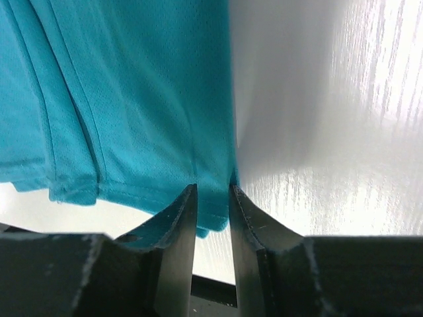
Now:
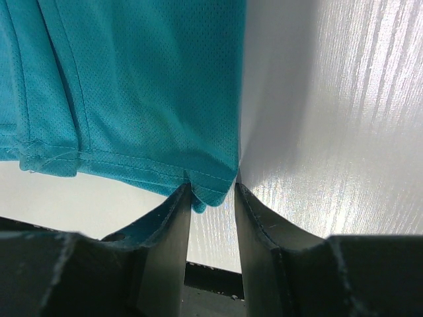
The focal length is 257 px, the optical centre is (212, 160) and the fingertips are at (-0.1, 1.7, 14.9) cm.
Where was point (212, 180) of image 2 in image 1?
[214, 206]
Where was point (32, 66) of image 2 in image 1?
[56, 117]
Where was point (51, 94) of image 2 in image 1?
[72, 137]
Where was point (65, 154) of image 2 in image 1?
[85, 186]
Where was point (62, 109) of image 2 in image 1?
[81, 149]
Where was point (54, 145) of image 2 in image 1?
[76, 179]
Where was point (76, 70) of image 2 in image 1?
[92, 116]
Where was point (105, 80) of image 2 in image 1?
[117, 123]
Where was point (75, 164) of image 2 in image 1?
[94, 194]
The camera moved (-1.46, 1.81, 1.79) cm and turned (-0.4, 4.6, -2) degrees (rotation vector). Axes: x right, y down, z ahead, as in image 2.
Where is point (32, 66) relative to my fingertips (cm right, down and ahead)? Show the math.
Match in image 1: (56, 117)
Lens distortion: small
Without the rotation = (56, 117) rotated by (0.4, -4.6, 2) degrees = (28, 107)
Parallax in y = 107 − 66 = 41 px
Pixels from centre = 107 − 160 = -53 px
Depth = (focal length × move down − pixels from centre × move ahead) / parallax = (257 × 1.81 − (-53) × 1.79) / 41 = (465.17 − (-94.87)) / 41 = 560.04 / 41 = 13.7 cm
Right of the camera = (x − centre x) × depth / focal length = (32 − 212) × 13.7 / 257 = -9.6 cm
Down from the camera = (y − centre y) × depth / focal length = (66 − 160) × 13.7 / 257 = -5.0 cm
Offset = (right, down, depth) − fingertips = (-9.6, -5.0, 13.7) − (-0.1, 1.7, 14.9) = (-9.5, -6.7, -1.2) cm
Between the fingers? no
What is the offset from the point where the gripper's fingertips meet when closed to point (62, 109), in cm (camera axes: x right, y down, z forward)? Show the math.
Match in image 1: (81, 149)
Lens distortion: small
Without the rotation = (81, 149) rotated by (0.4, -4.6, 2) degrees = (54, 142)
Parallax in y = 142 − 109 = 33 px
Pixels from centre = 142 − 160 = -18 px
Depth = (focal length × move down − pixels from centre × move ahead) / parallax = (257 × 1.81 − (-18) × 1.79) / 33 = (465.17 − (-32.22)) / 33 = 497.39 / 33 = 15.1 cm
Right of the camera = (x − centre x) × depth / focal length = (62 − 212) × 15.1 / 257 = -8.8 cm
Down from the camera = (y − centre y) × depth / focal length = (109 − 160) × 15.1 / 257 = -3.0 cm
Offset = (right, down, depth) − fingertips = (-8.8, -3.0, 15.1) − (-0.1, 1.7, 14.9) = (-8.7, -4.7, 0.2) cm
Between the fingers? no
